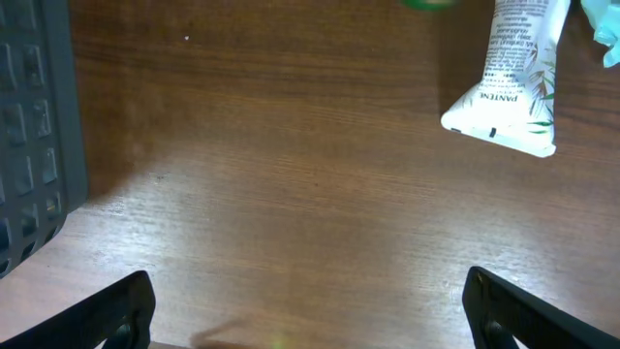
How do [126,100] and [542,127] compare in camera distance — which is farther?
[126,100]

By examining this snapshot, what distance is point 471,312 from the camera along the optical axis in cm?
8.8

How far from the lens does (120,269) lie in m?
0.33

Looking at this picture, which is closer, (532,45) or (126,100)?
(532,45)

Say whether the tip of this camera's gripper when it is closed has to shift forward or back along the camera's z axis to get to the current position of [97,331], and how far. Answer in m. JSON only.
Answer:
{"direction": "back", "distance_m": 0.021}

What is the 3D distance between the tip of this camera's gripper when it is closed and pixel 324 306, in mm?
248

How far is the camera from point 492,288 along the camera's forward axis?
0.08 m

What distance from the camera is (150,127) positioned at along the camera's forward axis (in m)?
0.28

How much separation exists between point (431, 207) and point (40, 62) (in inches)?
12.71

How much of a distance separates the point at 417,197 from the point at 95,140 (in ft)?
0.97

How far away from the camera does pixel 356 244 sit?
0.29 metres

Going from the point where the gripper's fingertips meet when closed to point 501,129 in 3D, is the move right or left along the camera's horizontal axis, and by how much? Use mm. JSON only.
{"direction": "right", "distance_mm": 131}

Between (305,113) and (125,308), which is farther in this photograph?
(305,113)

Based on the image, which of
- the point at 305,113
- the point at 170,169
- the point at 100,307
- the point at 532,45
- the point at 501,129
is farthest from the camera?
the point at 170,169

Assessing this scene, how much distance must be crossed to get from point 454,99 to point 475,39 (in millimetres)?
45

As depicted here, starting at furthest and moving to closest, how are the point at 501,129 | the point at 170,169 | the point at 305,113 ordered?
the point at 170,169, the point at 305,113, the point at 501,129

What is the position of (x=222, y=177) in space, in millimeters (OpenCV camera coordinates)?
(-81, 2, 286)

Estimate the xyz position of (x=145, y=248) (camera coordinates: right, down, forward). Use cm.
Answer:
(-16.9, 7.5, 31.9)

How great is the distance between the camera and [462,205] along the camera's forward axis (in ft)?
0.90

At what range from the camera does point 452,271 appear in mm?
295

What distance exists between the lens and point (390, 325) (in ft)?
1.05

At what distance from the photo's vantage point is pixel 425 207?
0.910ft

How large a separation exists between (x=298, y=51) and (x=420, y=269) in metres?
0.22

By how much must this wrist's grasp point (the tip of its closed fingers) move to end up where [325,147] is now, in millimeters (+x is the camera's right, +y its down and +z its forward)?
(14, -57, 173)

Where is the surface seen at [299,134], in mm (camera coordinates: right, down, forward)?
(-9, -35, 267)

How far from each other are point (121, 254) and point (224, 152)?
0.17 meters

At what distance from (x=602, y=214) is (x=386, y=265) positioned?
186mm
